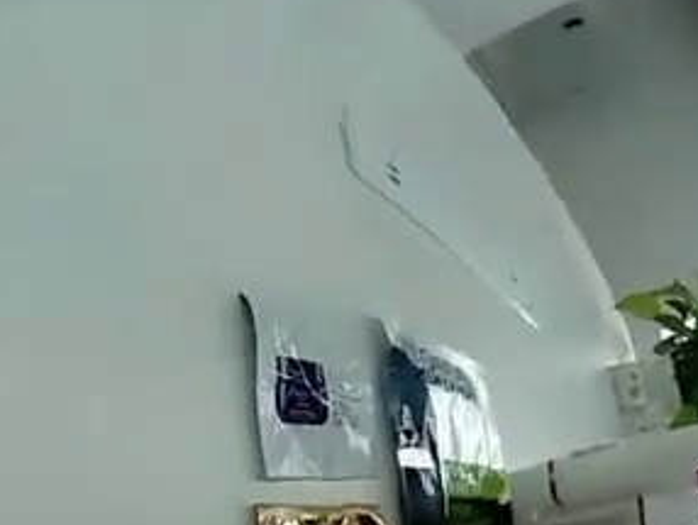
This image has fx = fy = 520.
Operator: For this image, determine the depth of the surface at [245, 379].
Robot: Approximately 6.2 in.
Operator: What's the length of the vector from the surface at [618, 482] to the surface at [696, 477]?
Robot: My estimate is 2.0 in.
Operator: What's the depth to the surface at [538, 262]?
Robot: 23.9 in, roughly.
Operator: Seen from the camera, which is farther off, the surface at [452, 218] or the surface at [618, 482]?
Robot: The surface at [452, 218], I'd say.
